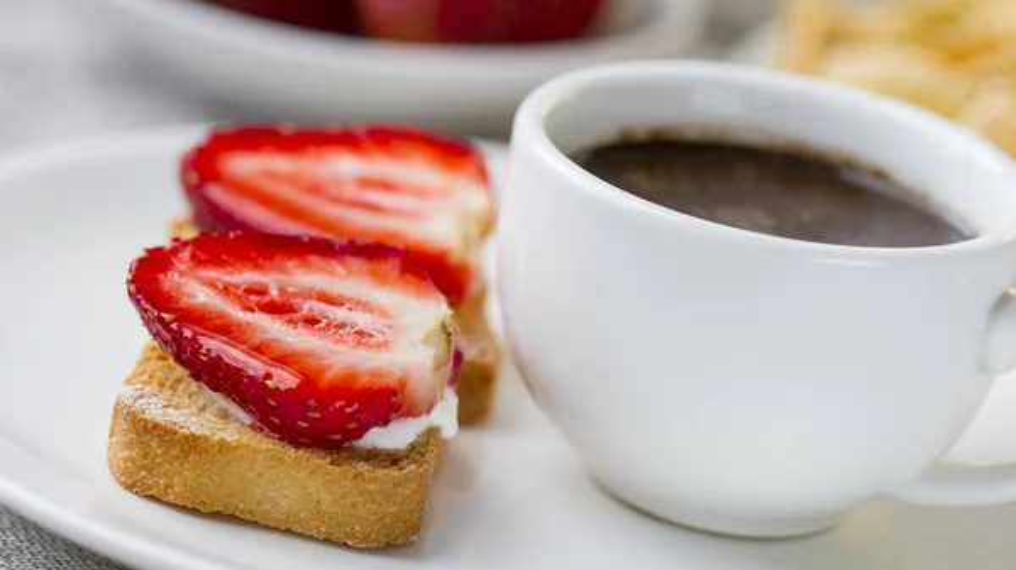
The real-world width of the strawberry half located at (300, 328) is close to 2.4 centimetres.
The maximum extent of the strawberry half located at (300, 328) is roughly 4.2 centimetres.
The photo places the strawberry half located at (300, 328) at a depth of 25.9 centimetres.
